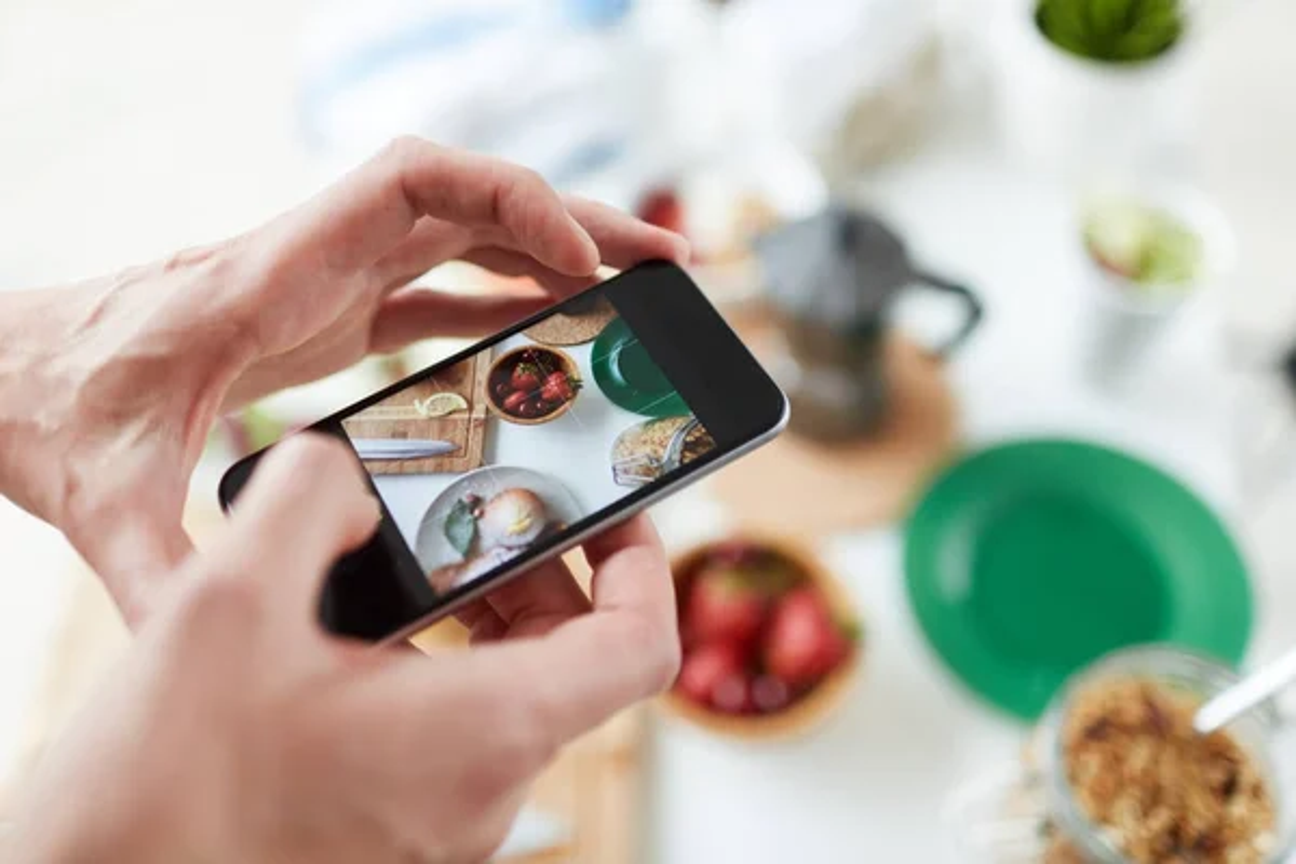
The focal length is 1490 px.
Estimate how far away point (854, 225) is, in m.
0.86
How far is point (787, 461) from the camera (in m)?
0.96
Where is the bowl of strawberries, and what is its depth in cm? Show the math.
Position in the image: (761, 640)
Endpoints: (741, 538), (778, 737)
Apparent size = sqrt((778 - 741)**2 + (737 - 538)**2) = 202 px
Actual size ~ 11.7 cm
Distance from the camera = focal length * actual size / apparent size = 1490 * 11.7 / 202 = 86.3 cm
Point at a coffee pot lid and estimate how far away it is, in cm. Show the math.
Position in the image: (834, 266)
Endpoints: (763, 268), (912, 266)
Apparent size = sqrt((912 - 763)**2 + (268 - 266)**2) = 149 px
Actual size ~ 8.6 cm
Distance from the camera = focal length * actual size / apparent size = 1490 * 8.6 / 149 = 86.0 cm
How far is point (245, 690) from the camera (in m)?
0.52
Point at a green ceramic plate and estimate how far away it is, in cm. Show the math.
Position in the image: (1065, 567)
Endpoints: (906, 567), (1243, 571)
Apparent size = sqrt((1243 - 906)**2 + (571 - 567)**2) = 337 px
Actual size ~ 20.7 cm
Distance from the camera = focal length * actual size / apparent size = 1490 * 20.7 / 337 = 91.5 cm
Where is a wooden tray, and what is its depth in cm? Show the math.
Position in the image: (849, 467)
Endpoints: (733, 513), (953, 398)
Apparent size = sqrt((953 - 733)**2 + (513 - 398)**2) = 248 px
Actual size ~ 15.9 cm
Distance from the camera = focal length * actual size / apparent size = 1490 * 15.9 / 248 = 95.5 cm
